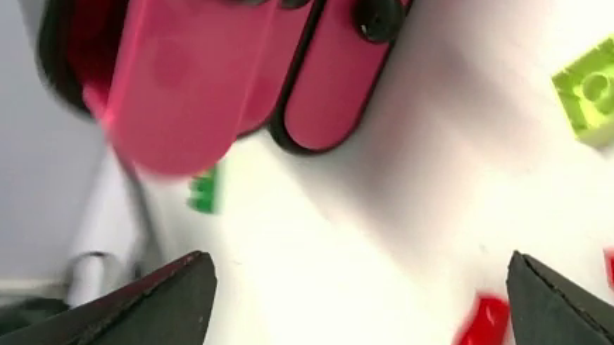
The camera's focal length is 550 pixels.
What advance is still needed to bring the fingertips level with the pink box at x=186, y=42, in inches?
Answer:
~3.4 inches
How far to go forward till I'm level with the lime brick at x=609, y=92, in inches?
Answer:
~3.5 inches
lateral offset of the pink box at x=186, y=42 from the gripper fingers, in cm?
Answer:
left 6.5 centimetres
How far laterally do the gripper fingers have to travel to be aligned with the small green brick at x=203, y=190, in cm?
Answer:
left 17.0 centimetres
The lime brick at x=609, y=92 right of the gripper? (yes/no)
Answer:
yes
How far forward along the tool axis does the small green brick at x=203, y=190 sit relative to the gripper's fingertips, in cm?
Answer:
~26.6 centimetres
